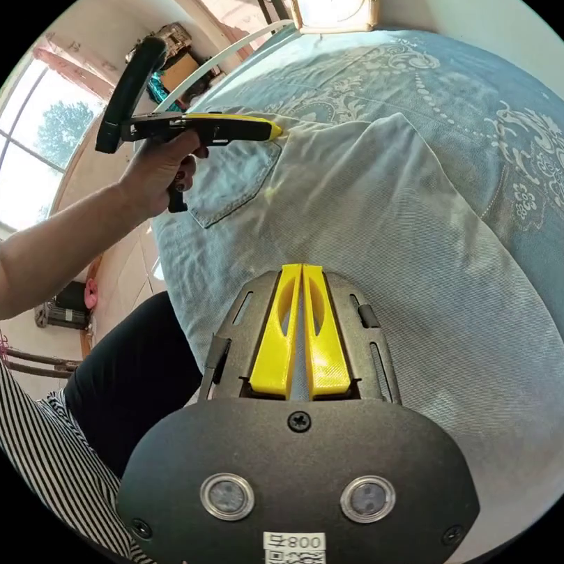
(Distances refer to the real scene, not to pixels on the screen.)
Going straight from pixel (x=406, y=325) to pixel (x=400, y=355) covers 0.04 m.
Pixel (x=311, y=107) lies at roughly 0.36 m from the camera.
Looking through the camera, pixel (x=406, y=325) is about 0.20 m away.
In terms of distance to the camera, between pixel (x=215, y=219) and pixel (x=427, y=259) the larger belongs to pixel (x=215, y=219).
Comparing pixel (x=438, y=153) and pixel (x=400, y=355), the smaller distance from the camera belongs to pixel (x=400, y=355).
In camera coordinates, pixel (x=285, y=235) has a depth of 0.30 m.
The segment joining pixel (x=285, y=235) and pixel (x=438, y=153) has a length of 0.31 m.
